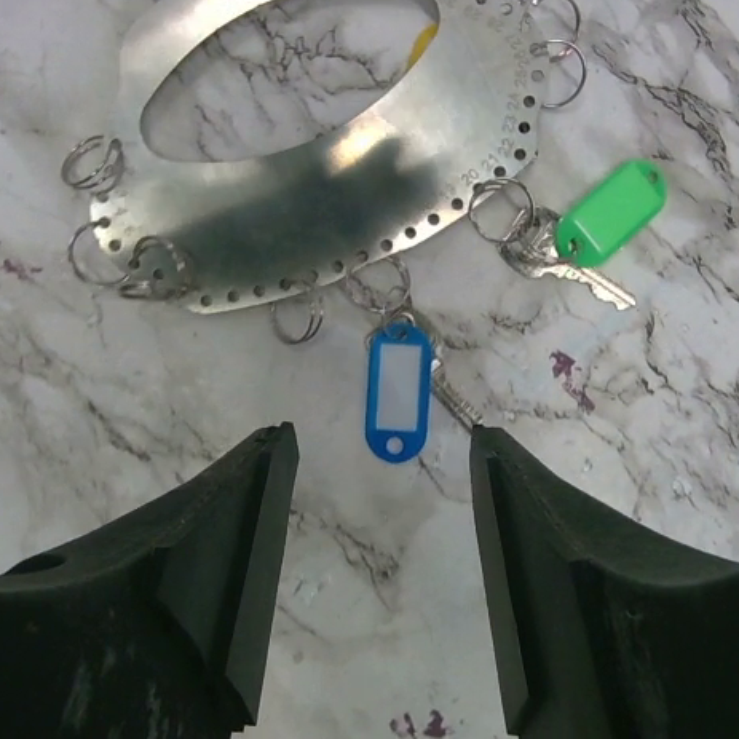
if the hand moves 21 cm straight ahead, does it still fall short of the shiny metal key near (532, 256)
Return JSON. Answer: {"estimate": false}
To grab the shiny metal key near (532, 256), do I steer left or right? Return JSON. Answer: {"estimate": "right"}
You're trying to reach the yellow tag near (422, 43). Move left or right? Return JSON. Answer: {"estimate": "right"}
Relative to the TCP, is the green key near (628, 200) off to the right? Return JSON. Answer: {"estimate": true}
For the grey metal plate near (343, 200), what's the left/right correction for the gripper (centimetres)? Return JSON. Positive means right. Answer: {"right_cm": -1.5}
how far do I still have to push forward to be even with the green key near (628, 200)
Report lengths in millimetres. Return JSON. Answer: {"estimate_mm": 107}
